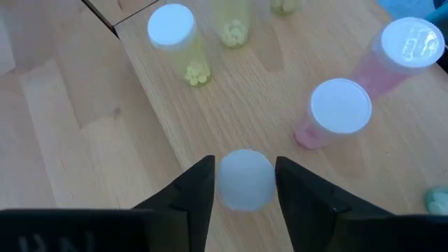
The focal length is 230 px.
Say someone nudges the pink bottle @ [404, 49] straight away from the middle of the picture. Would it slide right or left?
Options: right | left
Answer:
right
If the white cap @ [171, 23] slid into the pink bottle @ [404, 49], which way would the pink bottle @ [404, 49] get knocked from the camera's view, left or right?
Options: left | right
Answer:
right
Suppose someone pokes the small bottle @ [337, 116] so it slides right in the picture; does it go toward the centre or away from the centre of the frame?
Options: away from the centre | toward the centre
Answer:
away from the centre
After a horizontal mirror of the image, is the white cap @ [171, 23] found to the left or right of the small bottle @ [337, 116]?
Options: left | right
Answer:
right
